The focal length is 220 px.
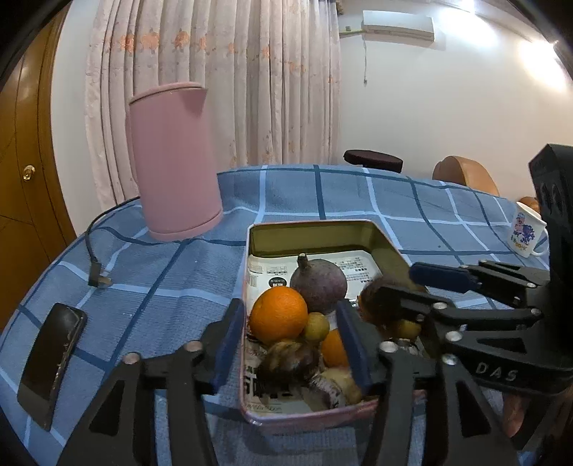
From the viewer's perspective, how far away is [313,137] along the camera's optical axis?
195.9cm

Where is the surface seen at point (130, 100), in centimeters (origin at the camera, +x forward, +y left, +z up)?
(19.0, 21.5, 19.9)

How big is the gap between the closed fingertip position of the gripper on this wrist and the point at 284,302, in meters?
0.023

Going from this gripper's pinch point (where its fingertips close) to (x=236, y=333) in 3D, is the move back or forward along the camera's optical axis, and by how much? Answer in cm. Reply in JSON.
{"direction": "back", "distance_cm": 3.4}

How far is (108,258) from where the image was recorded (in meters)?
0.243

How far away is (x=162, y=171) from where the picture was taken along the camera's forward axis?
0.251m

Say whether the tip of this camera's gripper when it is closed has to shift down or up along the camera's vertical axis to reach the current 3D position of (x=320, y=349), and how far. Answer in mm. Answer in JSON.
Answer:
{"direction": "down", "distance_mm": 41}

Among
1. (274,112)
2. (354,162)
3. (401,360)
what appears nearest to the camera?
(401,360)

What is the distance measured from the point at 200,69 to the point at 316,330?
1.191 m

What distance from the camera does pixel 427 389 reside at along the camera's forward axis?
0.061 meters

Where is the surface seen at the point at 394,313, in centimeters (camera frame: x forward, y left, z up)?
(12.8, -6.9, -4.3)

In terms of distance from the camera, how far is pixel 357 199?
39.0cm

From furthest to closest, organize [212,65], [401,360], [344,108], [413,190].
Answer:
1. [344,108]
2. [212,65]
3. [413,190]
4. [401,360]

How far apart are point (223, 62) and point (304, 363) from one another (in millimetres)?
1324

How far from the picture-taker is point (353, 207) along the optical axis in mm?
377

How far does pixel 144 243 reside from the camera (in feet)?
0.949

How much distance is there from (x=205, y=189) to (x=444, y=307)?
319mm

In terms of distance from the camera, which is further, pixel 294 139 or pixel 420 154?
pixel 420 154

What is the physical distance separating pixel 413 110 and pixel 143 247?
2704mm

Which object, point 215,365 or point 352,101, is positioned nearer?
point 215,365

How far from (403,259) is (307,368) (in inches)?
5.49

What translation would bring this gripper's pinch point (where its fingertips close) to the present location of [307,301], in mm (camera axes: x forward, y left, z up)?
(42, -15, -9)

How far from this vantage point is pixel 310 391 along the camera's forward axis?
0.110 metres

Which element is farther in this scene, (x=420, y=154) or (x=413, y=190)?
(x=420, y=154)

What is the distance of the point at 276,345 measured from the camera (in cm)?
13.0

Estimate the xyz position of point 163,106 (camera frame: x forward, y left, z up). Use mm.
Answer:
(203, 158, 178)

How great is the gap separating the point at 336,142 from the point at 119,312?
102.11 inches
